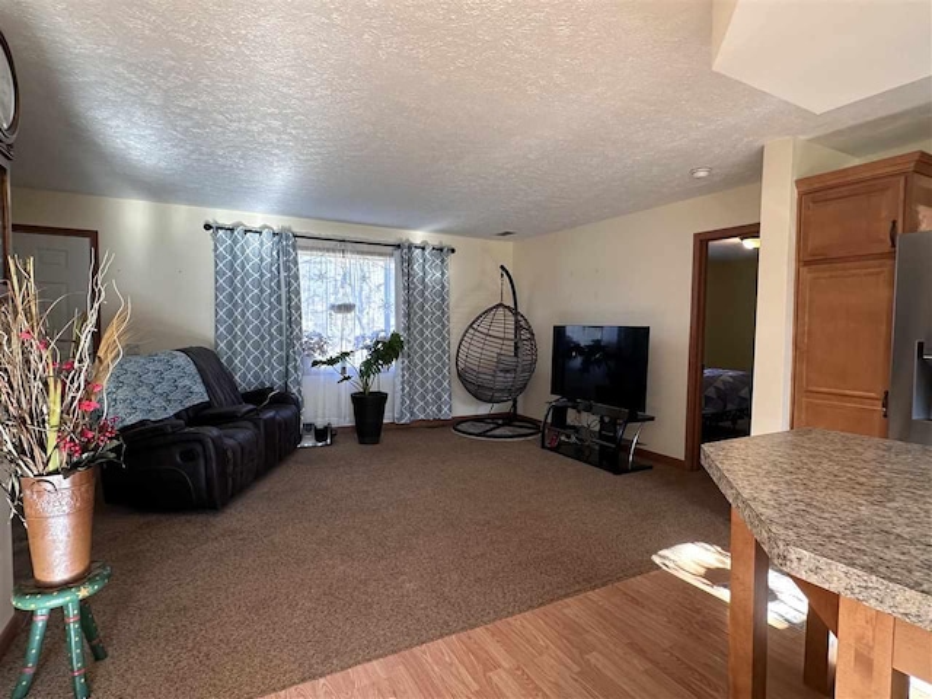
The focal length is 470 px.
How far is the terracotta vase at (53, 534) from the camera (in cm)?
151.7
